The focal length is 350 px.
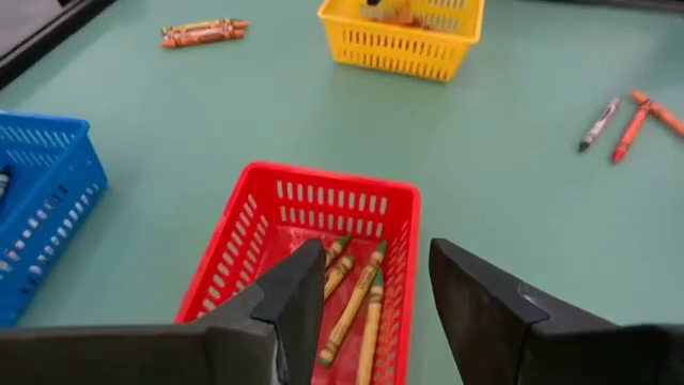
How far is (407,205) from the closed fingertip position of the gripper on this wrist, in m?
0.119

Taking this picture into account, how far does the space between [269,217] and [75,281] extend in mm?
143

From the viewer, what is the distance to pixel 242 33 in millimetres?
411

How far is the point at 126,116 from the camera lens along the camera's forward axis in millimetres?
337

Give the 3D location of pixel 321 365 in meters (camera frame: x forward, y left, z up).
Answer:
(0.212, 0.015, -0.104)

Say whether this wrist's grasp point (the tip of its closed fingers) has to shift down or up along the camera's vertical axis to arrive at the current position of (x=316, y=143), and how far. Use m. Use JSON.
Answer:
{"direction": "up", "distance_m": 0.067}

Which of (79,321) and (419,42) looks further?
(419,42)

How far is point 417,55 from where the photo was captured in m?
0.345

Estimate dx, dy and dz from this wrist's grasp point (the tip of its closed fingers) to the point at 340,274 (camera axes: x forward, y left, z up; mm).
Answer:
(129, 14, -35)

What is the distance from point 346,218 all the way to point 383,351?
3.50 inches

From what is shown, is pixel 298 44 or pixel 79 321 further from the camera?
pixel 298 44

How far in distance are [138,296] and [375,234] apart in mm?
171

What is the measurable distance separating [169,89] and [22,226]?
0.199 m

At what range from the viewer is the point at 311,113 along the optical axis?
341mm

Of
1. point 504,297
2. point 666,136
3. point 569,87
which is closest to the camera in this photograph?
point 504,297

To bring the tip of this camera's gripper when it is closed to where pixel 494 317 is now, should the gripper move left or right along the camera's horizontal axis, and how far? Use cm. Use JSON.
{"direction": "right", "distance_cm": 1.9}

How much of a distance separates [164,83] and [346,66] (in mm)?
196

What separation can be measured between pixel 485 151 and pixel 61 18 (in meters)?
0.504

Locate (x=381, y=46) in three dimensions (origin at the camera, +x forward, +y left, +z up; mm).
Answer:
(347, -36, 150)

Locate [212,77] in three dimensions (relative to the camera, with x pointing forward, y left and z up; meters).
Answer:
(0.371, 0.144, 0.127)

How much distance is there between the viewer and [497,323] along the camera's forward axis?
0.067m

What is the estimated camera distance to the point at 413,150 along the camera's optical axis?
316mm

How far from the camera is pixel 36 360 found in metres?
0.036

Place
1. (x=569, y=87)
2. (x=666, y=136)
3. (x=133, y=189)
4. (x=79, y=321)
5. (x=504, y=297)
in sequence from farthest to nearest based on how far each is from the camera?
(x=569, y=87)
(x=666, y=136)
(x=133, y=189)
(x=79, y=321)
(x=504, y=297)

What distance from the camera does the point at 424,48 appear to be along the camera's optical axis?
0.336 meters

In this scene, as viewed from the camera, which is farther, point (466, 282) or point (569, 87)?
point (569, 87)

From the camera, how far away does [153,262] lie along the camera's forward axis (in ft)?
0.825
